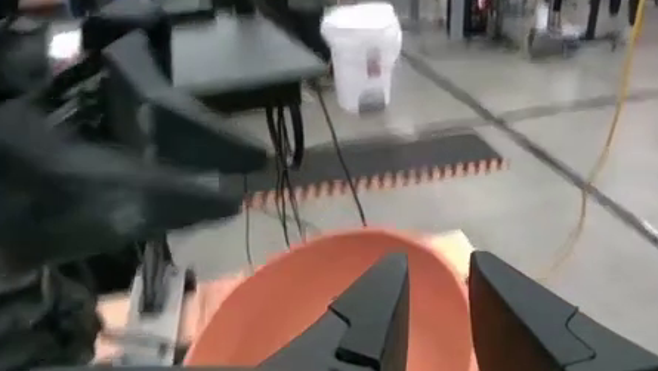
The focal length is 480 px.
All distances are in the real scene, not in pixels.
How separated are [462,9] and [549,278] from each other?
3051 mm

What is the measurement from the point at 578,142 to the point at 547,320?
2762 millimetres

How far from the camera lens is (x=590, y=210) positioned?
1.913 meters

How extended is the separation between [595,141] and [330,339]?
9.215ft

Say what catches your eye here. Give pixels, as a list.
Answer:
- orange bowl (297,308)

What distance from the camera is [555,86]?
319.4 centimetres

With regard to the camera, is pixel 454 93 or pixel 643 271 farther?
pixel 454 93

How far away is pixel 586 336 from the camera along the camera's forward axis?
0.061 metres

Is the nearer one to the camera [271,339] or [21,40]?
[21,40]

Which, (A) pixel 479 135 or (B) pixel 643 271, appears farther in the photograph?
(A) pixel 479 135

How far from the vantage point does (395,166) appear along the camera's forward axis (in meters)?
2.367

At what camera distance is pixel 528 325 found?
66 mm

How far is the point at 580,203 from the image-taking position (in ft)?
6.450

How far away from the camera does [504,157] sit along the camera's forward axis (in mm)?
2399

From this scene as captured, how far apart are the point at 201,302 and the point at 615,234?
5.857ft

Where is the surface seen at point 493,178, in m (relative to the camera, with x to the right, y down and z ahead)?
(0.796, -0.036, 2.223)

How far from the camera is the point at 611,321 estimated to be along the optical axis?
1393mm

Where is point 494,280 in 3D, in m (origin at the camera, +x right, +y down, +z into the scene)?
(0.030, 0.017, 0.084)
